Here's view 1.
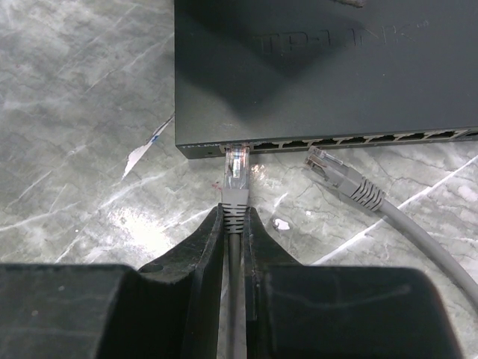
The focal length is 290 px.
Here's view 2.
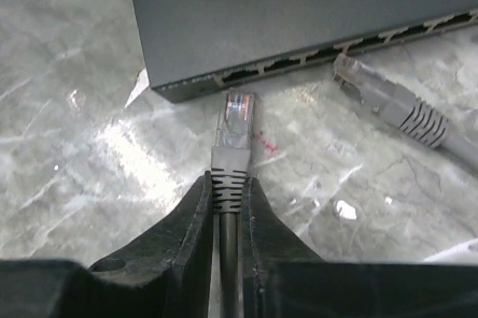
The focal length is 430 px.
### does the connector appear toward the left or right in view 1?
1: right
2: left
1: right

